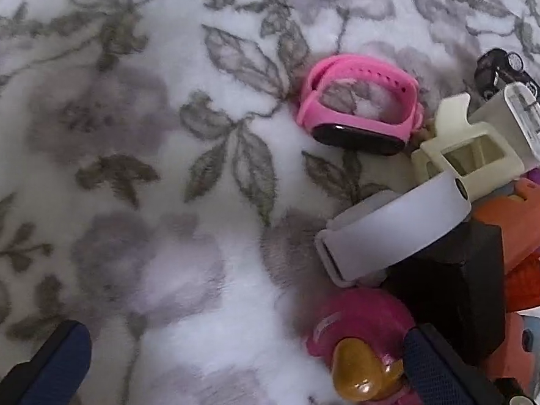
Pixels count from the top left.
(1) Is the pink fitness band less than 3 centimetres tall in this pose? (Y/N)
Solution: Y.
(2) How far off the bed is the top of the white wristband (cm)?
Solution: 4
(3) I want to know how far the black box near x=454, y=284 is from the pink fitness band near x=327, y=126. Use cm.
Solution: 8
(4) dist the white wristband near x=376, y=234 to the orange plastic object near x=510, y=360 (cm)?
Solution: 10
